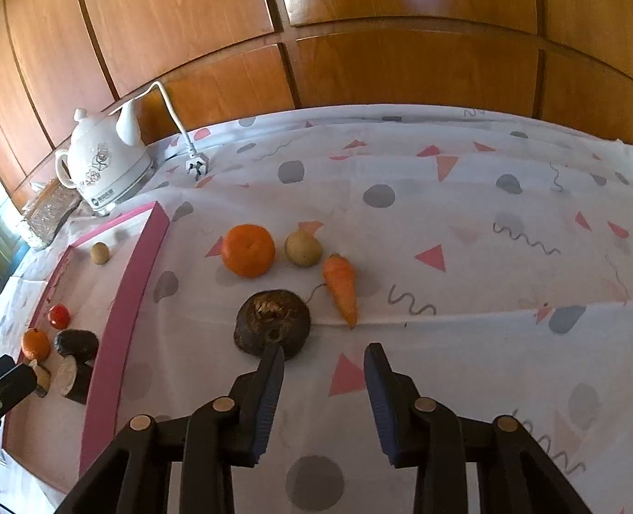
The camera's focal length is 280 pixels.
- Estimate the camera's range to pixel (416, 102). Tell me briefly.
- From the viewpoint of this photo, pixel (416, 102) is 36.0 centimeters away.
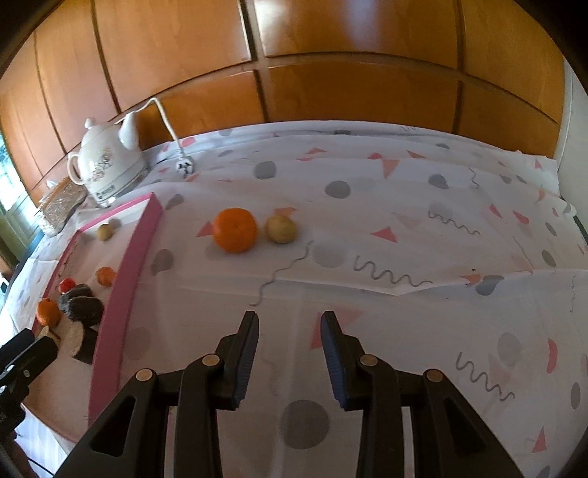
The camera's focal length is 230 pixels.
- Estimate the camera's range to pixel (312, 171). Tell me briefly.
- From the viewpoint of this photo, pixel (312, 171) is 27.3 centimeters away.
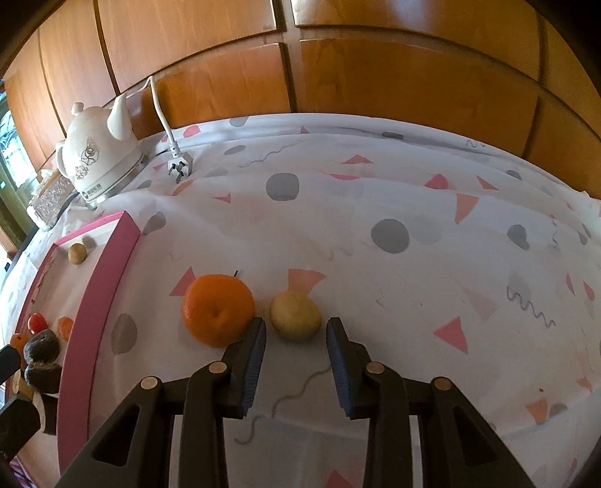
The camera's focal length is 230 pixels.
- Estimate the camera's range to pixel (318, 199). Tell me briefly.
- From the viewpoint of this photo, pixel (318, 199) is 18.8 centimeters away.
